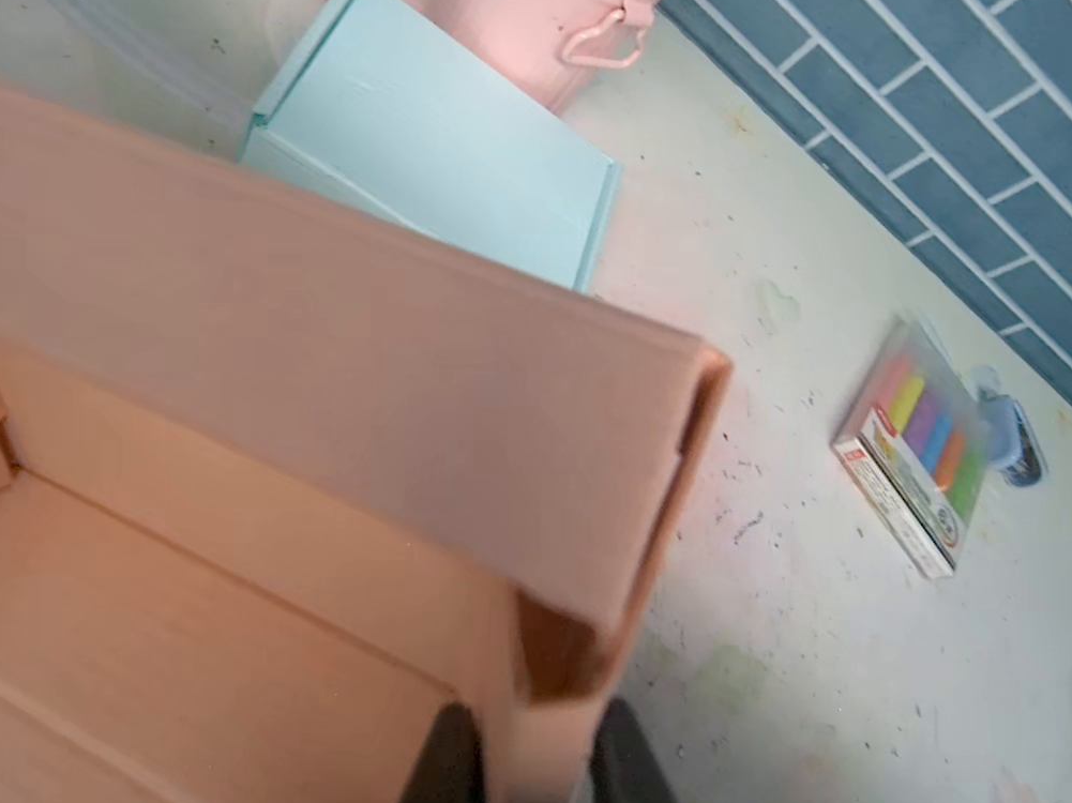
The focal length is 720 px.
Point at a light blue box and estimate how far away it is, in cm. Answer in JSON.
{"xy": [390, 122], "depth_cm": 30.8}
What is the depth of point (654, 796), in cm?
7.7
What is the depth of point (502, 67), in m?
0.36
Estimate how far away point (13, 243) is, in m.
0.09
